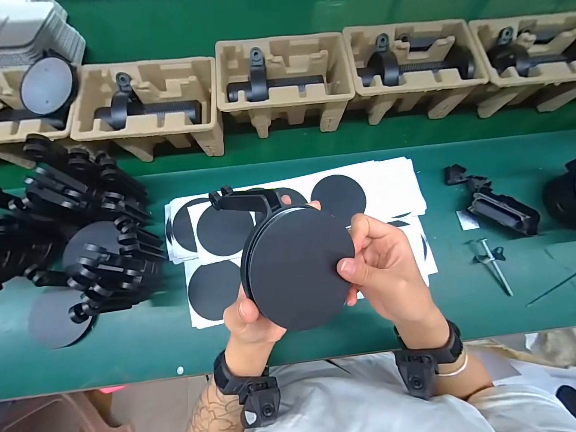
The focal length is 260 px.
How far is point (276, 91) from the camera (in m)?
0.427
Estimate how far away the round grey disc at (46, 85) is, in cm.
41.8
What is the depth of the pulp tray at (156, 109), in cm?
46.3
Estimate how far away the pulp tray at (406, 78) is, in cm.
48.3
